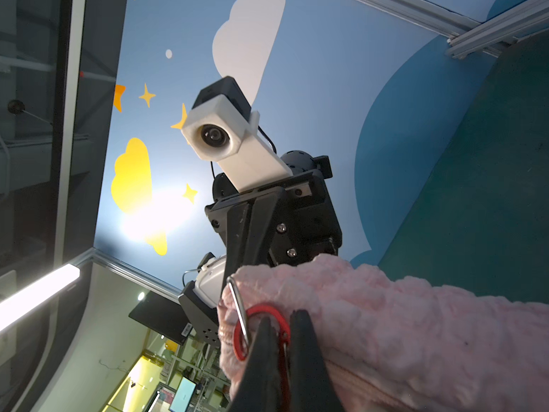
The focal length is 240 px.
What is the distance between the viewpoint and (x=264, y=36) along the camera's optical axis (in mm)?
602

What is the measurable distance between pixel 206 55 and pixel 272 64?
0.191 metres

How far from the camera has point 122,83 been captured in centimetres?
71.7

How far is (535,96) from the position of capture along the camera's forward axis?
15.34 inches

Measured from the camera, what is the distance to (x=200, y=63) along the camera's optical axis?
650mm

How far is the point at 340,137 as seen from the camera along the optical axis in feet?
2.115

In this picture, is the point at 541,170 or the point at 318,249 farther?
the point at 541,170

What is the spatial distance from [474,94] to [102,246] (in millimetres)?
1273

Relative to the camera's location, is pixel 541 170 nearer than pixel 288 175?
No

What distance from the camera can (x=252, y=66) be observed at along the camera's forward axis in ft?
2.060

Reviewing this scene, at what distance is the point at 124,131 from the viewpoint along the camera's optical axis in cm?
76.8

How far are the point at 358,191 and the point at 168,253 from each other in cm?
69.5

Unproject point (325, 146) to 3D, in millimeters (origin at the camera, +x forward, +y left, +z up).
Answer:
(658, -141, 156)

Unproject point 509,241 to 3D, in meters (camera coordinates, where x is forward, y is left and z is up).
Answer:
(0.350, -0.339, -0.048)

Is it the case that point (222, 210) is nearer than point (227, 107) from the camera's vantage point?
No

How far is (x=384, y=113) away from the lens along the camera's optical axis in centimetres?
61.1

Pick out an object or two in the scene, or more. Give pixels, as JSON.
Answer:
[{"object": "bag", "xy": [446, 344]}]

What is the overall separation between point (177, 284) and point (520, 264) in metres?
0.939
